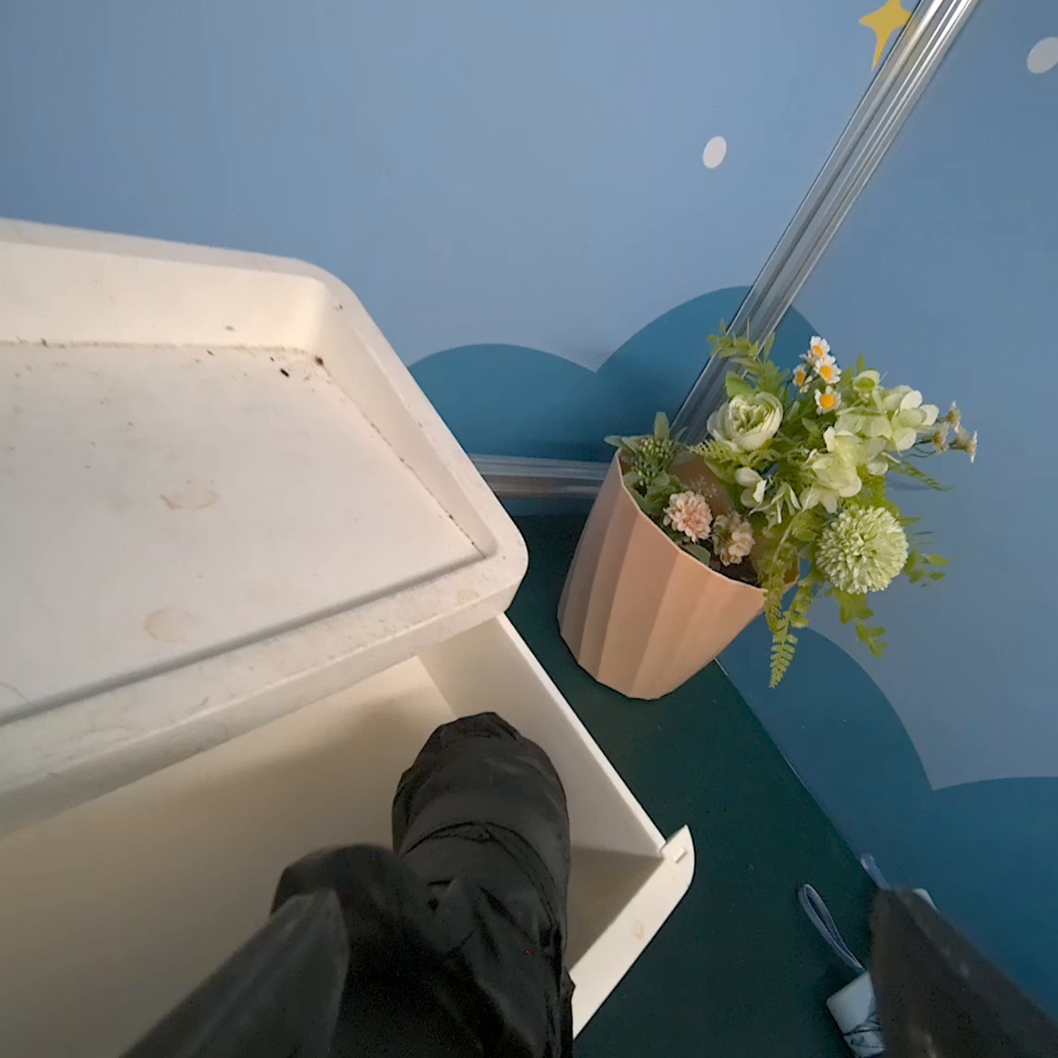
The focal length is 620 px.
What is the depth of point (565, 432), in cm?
68.6
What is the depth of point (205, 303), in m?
0.272
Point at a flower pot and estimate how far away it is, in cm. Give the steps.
Pixel: (651, 612)
Opposite edges: (579, 544), (708, 662)
Apparent span = √((708 - 579)² + (662 - 544)²) = 175 px
True span ≈ 14.9 cm
Distance = focal length × true span / apparent span = 620 × 14.9 / 175 = 52.8 cm
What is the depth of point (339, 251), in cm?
43.5
